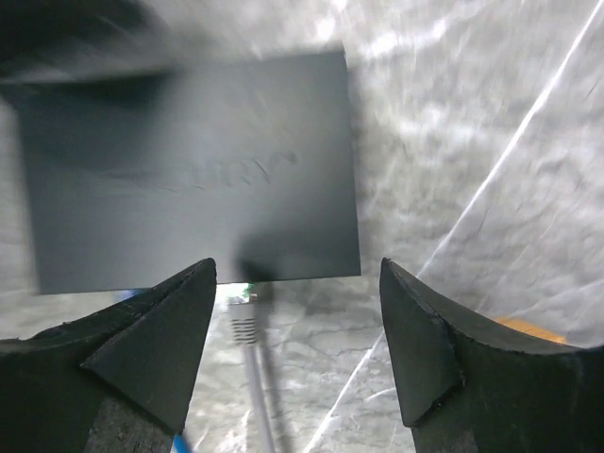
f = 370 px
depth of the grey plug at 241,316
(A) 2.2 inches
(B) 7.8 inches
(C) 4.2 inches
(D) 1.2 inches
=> B
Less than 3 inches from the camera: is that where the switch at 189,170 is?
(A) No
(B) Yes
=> A
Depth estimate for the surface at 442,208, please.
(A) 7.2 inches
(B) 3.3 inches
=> A
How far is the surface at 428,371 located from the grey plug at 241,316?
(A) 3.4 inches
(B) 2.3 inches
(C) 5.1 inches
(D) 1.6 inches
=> C
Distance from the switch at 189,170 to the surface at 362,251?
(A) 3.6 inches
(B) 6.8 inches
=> A
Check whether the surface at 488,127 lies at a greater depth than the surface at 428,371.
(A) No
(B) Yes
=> B
